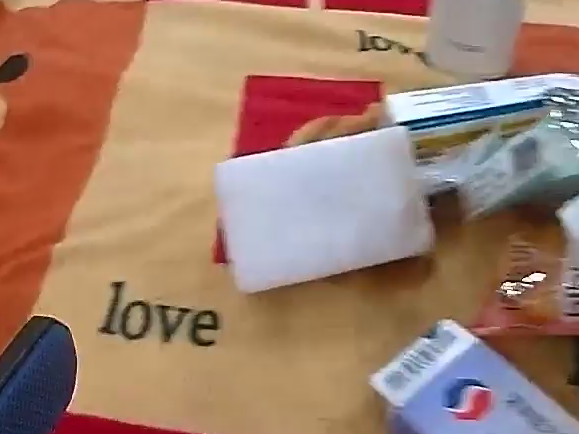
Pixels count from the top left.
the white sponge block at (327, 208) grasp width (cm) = 5.6
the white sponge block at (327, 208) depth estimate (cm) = 25.6
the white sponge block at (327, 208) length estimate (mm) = 86
